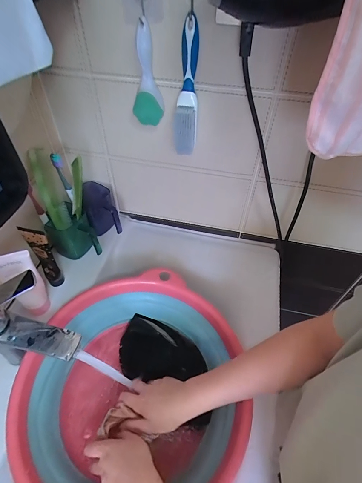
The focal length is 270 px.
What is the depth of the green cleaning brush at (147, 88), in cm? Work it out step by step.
Edges: (143, 16), (143, 125)
Actual size across the view: about 16.6 cm
Apparent size = 125 - 16 = 109 px
Distance from the camera = focal length * actual size / apparent size = 270 * 16.6 / 109 = 41.1 cm
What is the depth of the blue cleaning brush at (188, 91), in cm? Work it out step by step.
Edges: (191, 7), (188, 154)
Actual size across the view: about 22.4 cm
Apparent size = sqrt((191 - 188)^2 + (154 - 7)^2) = 147 px
Distance from the camera = focal length * actual size / apparent size = 270 * 22.4 / 147 = 41.1 cm
